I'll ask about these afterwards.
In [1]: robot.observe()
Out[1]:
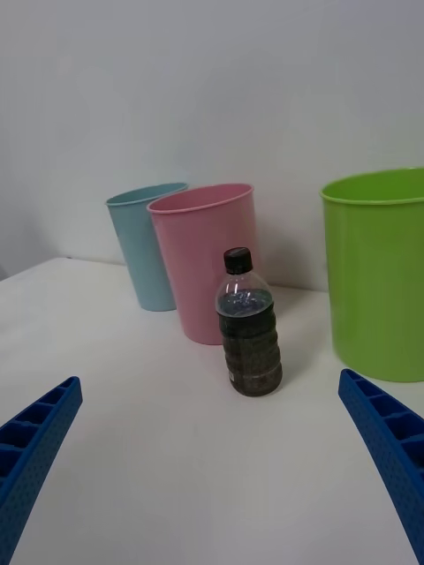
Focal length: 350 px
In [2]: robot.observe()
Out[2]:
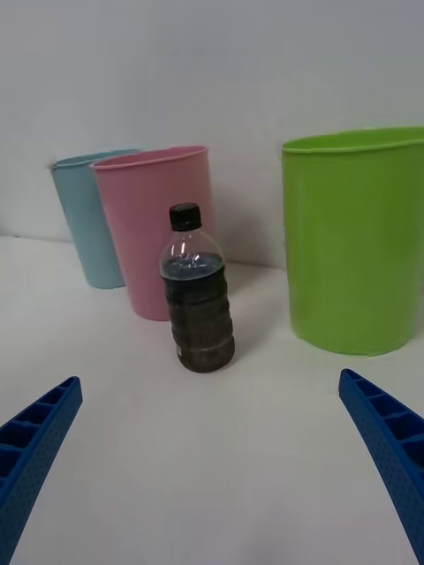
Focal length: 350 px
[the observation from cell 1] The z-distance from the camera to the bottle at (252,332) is 15 inches.
